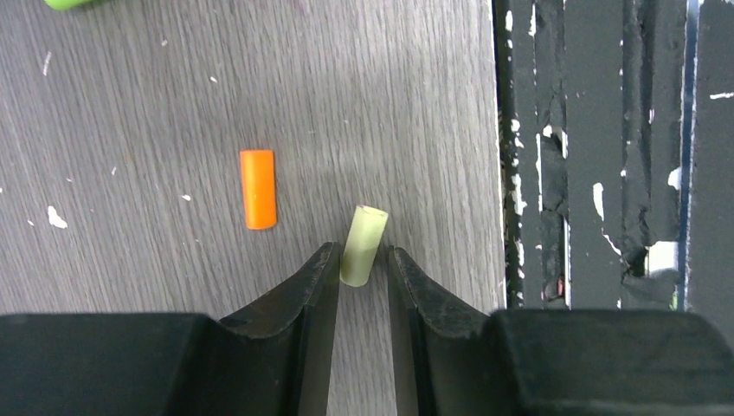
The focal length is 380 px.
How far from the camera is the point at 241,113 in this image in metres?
0.147

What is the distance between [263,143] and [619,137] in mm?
134

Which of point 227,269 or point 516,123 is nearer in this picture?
point 516,123

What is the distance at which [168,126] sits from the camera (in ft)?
0.493

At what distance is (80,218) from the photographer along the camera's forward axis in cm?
16.2

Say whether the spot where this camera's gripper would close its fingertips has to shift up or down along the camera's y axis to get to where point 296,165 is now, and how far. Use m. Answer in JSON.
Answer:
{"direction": "up", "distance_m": 0.036}

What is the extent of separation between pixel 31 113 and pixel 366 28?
143 mm

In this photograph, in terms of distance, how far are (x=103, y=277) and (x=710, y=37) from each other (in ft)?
0.831

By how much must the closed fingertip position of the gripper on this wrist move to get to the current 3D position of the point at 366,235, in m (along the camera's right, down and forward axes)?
(0.002, -0.008, -0.005)

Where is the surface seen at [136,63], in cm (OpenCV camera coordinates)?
(-9.1, -5.8, 14.6)

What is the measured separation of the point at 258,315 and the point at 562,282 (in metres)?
0.123

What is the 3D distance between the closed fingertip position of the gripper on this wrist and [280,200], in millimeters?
39

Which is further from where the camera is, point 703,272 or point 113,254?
point 113,254

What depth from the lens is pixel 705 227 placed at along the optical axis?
13.7cm

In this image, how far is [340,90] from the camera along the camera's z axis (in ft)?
0.464

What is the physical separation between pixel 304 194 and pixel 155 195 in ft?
0.211

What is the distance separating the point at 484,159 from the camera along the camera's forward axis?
0.465 ft

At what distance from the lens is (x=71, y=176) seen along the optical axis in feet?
0.520

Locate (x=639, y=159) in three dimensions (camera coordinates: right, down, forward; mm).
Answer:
(100, -19, 136)

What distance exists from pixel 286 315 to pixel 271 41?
0.107 m

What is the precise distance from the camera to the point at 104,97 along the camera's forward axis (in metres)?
0.150

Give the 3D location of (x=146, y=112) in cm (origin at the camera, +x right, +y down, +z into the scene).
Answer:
(-8.9, -4.0, 15.0)

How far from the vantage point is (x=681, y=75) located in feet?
0.422

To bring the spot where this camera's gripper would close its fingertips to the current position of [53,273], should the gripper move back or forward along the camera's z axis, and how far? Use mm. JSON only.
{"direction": "forward", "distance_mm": 19}
